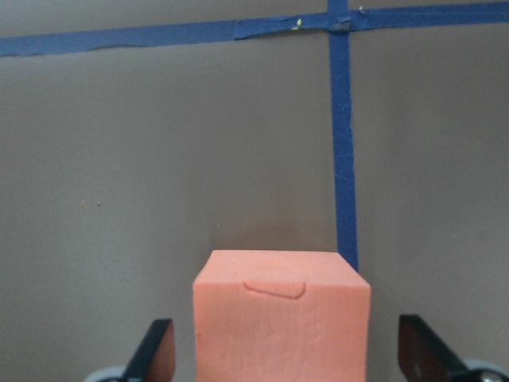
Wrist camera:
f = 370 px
Gripper needs to face the orange block. What's the shift across and up/down (cm)? Just the number. Use signs: + is right and down. Answer: -0.3, -2.0
